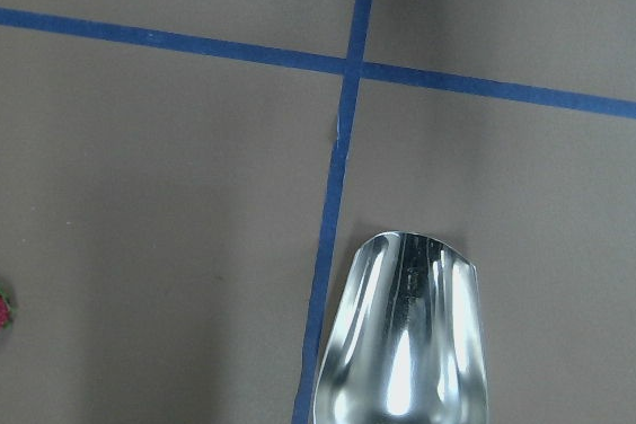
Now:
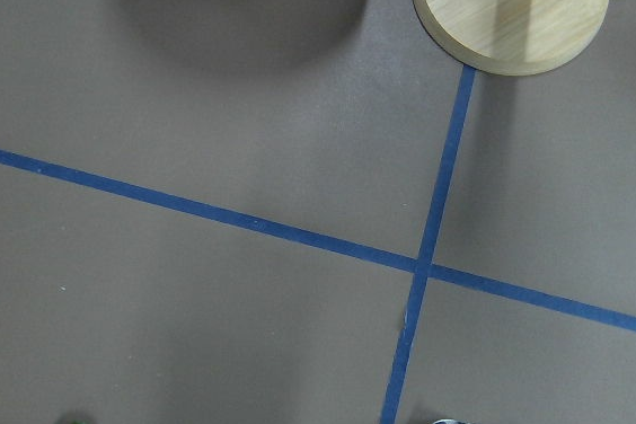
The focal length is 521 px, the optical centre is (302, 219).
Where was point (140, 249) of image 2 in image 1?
[19, 85]
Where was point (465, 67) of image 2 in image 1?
out of view
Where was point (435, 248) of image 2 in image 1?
[366, 43]
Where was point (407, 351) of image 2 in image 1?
[342, 164]
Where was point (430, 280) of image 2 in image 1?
[362, 81]
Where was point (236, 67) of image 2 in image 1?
out of view
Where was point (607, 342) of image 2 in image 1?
[564, 128]
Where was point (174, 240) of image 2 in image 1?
[57, 69]
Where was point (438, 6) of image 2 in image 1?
out of view
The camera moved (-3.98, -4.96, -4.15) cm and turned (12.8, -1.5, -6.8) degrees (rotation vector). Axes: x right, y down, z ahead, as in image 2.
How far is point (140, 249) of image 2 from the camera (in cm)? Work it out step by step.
In image 1: (19, 85)
Lens distortion: small
Without the rotation = (19, 85) rotated by (-12.8, 1.5, 6.8) degrees = (57, 175)
Shift in x = 57 - 140 = -83 px
Pixels from centre = 57 - 302 = -245 px
Depth = (focal length * move right - pixels from centre * move ahead) / shift = (521 * (-3.98) - (-245) * (-4.15)) / (-83) = (-2073.58 - 1016.75) / (-83) = -3090.33 / (-83) = 37.2 cm
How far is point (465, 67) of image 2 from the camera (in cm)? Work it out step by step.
In image 1: out of view, so can't triangulate
Estimated depth: about 39.6 cm
